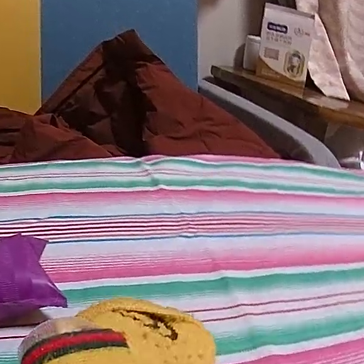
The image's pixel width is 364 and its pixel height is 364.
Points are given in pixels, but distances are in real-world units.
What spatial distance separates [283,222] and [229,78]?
930mm

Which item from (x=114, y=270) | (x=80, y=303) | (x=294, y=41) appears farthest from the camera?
(x=294, y=41)

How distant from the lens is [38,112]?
2.076 ft

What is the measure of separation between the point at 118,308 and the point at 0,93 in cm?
78.5

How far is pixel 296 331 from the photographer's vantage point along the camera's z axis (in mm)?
195

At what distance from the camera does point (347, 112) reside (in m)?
0.89

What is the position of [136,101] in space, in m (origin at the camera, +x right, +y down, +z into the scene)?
(-0.079, -0.152, 0.704)

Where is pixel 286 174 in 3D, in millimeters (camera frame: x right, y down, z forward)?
(116, -13, 421)

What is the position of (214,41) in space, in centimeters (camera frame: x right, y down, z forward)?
(12.5, -49.1, 127.8)

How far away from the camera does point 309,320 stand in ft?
0.68

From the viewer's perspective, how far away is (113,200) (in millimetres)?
297

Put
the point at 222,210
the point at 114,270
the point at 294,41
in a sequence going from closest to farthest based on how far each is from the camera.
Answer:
the point at 114,270 < the point at 222,210 < the point at 294,41

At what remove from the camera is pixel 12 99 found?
782 mm

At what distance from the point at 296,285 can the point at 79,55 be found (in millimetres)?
741

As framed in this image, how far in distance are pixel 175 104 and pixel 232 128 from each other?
0.352ft

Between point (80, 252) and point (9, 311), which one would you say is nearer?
point (9, 311)

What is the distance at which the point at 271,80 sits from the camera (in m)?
1.11

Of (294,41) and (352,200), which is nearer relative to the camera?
(352,200)

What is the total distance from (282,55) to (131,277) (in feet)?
3.45

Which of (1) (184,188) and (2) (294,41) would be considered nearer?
(1) (184,188)

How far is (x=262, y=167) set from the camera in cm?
42.3

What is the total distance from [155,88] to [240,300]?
52.6 centimetres

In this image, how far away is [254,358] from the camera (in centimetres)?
17.2
